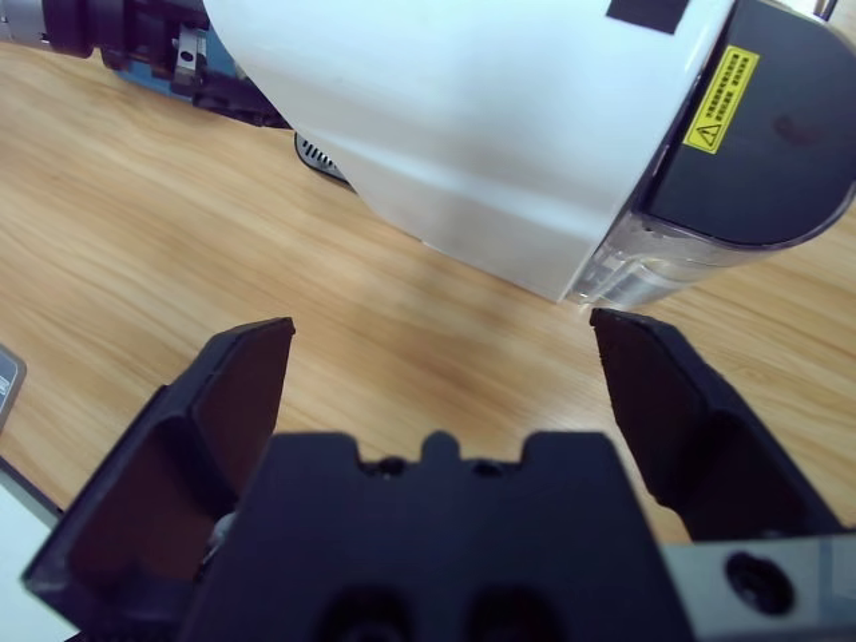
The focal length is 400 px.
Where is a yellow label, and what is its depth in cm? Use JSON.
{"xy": [738, 63], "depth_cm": 15.0}
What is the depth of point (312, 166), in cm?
34.5
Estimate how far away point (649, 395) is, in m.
0.093
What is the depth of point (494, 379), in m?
0.321
